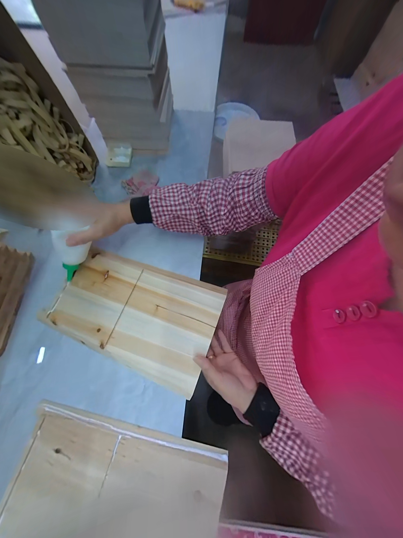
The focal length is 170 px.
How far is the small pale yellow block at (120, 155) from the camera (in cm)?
51.2
